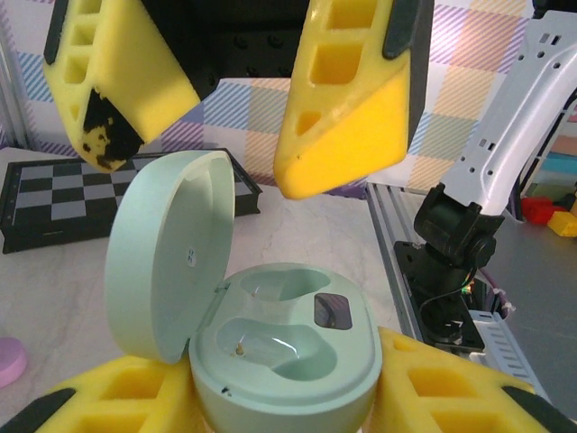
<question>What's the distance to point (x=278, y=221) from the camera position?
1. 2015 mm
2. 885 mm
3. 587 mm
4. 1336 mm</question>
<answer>3</answer>
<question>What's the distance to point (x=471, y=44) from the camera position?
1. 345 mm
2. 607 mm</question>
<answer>2</answer>
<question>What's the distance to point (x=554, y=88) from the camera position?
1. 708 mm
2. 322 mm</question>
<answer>2</answer>
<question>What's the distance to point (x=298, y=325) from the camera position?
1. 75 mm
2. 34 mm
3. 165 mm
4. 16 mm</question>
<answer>1</answer>
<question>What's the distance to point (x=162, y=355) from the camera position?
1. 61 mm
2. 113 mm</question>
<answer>1</answer>
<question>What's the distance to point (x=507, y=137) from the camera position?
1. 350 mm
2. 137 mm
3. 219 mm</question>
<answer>1</answer>
